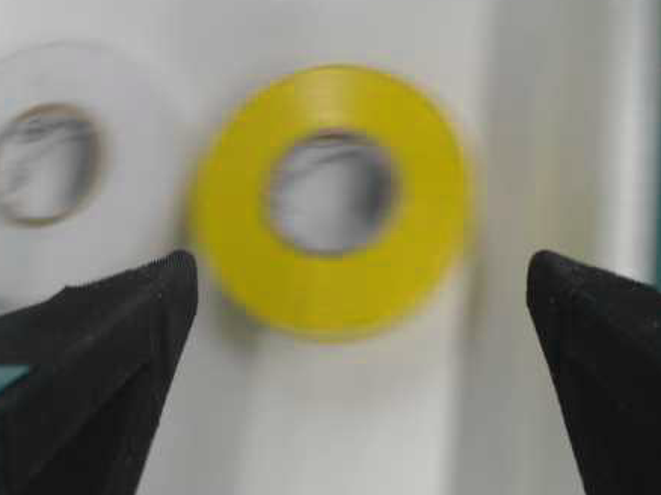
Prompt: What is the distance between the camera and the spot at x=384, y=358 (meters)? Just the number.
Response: 0.263

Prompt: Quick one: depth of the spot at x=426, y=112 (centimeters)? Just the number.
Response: 25.9

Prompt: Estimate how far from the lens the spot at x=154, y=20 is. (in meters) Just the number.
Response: 0.302

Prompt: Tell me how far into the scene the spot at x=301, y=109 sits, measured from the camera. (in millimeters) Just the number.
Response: 262

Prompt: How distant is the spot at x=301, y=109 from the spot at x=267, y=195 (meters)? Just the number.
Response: 0.026

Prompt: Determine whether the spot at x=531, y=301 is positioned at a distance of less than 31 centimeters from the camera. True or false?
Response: true

